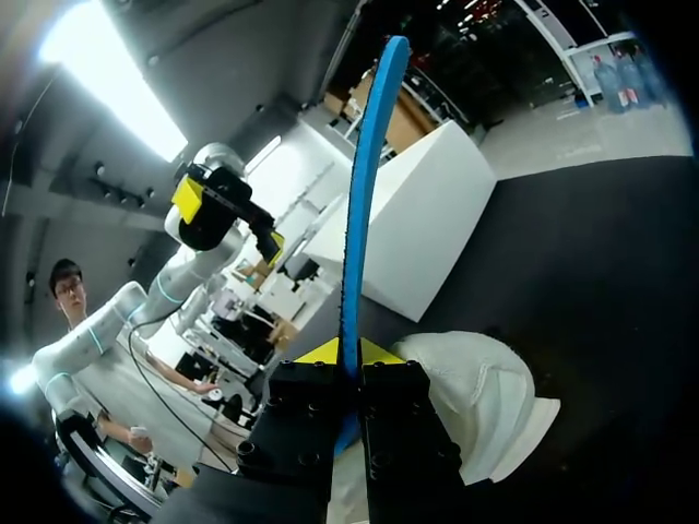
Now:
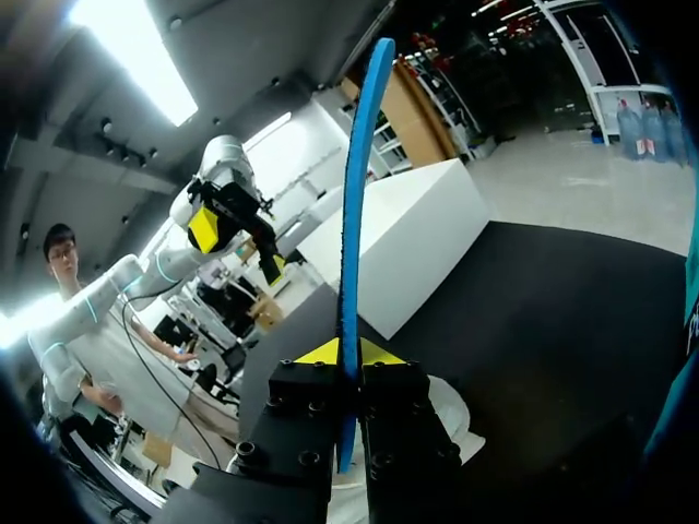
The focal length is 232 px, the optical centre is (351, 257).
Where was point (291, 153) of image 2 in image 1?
[286, 176]
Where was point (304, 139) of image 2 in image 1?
[297, 160]
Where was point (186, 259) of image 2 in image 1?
[187, 275]
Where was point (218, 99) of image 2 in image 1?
[207, 132]
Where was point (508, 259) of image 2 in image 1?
[527, 208]
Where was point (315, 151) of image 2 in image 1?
[309, 170]
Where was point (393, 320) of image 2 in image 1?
[419, 298]
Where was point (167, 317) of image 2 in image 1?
[186, 354]
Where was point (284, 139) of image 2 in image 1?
[278, 162]
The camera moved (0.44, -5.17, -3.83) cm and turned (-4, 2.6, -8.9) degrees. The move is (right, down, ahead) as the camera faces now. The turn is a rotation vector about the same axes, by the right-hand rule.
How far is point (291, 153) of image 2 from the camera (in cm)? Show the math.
In image 1: (286, 176)
Lens distortion: too large to triangulate
Estimated depth ≈ 416.2 cm
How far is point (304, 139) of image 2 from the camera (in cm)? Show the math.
In image 1: (297, 160)
Lens distortion: too large to triangulate
Estimated depth ≈ 419.0 cm
